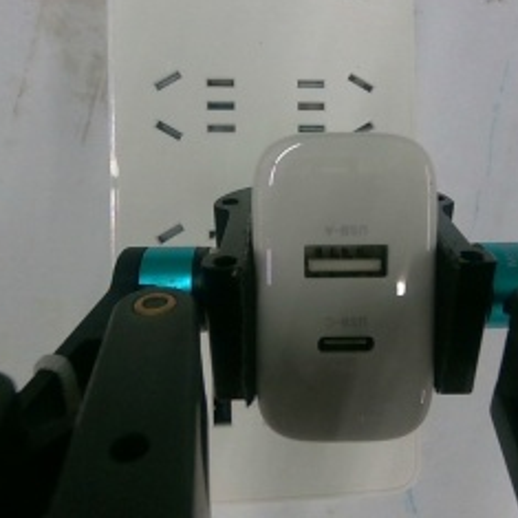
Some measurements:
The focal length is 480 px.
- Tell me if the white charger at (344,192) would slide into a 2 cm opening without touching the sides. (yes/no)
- No.
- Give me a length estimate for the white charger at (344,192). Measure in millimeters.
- 58 mm.
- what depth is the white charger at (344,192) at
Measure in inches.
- 3.5 in.
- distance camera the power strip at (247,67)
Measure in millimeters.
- 133 mm.
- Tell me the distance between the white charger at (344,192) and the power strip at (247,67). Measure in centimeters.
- 6.4 cm.
